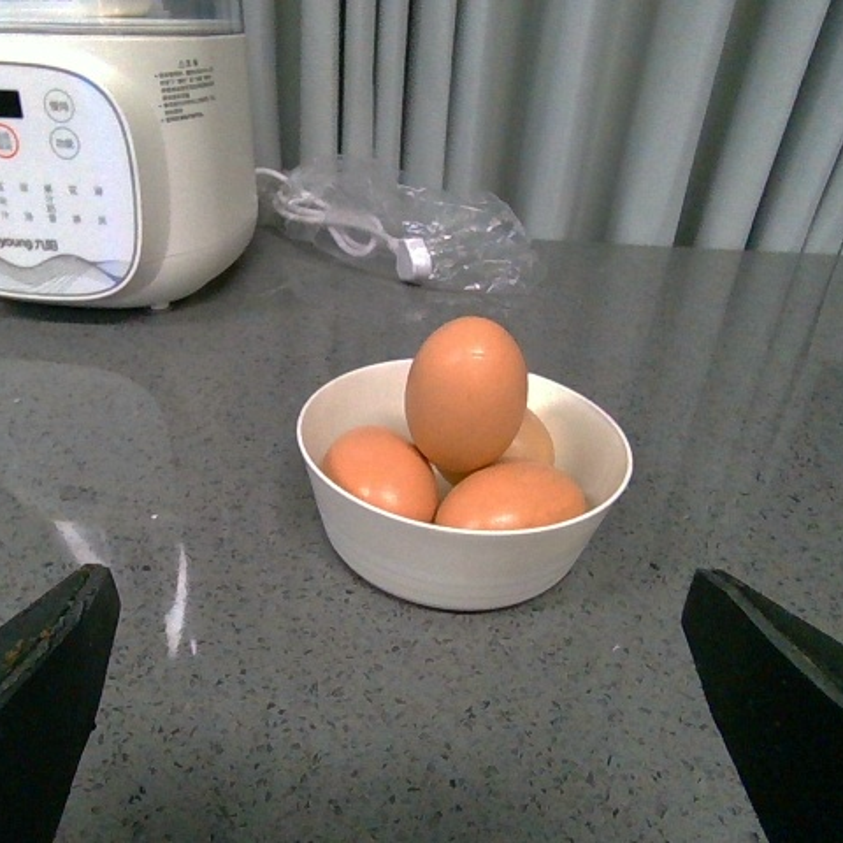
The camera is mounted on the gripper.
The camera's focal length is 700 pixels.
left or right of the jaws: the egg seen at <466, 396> right
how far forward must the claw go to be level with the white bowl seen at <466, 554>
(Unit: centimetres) Still 8.7 centimetres.
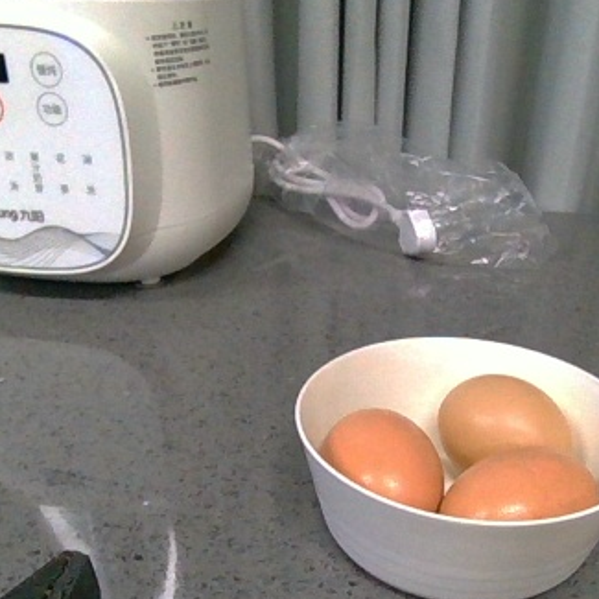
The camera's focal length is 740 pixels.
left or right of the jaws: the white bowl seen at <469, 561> right
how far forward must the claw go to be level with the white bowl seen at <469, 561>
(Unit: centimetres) Still 8.8 centimetres.
